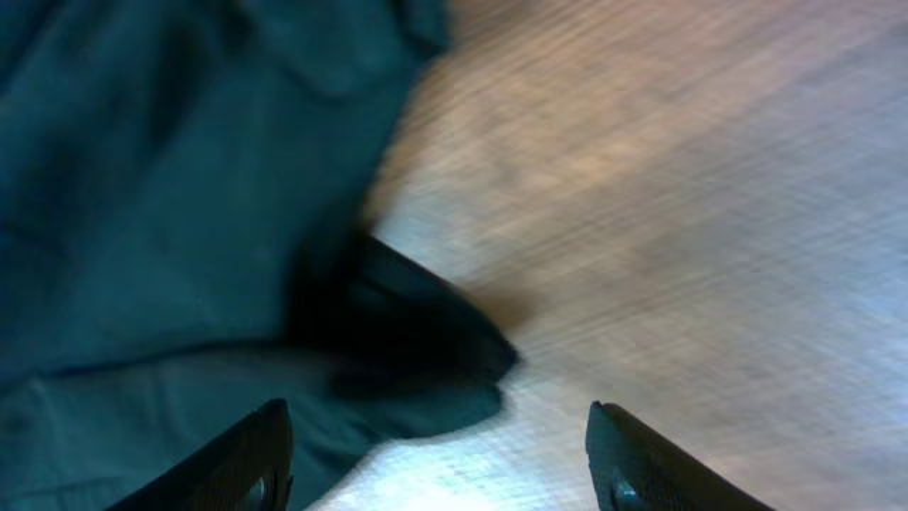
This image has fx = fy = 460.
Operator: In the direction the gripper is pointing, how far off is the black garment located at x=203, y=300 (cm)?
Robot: roughly 5.3cm
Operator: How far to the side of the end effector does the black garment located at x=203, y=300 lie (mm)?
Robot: left by 78mm
